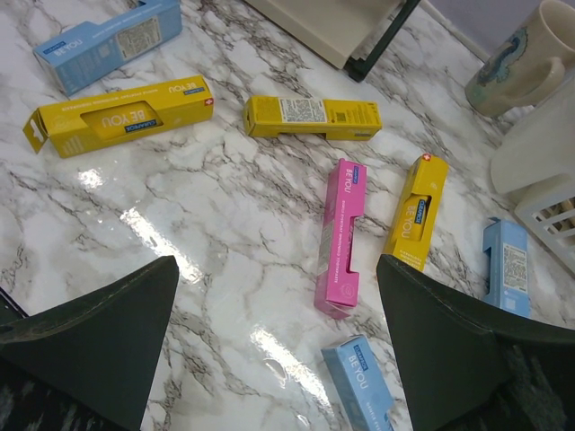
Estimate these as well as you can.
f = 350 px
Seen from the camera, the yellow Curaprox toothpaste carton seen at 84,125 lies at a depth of 32 centimeters.
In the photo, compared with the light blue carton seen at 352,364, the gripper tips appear higher.
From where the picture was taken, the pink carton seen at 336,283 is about 33 centimeters away.
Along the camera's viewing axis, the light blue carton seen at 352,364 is 31 centimeters out.
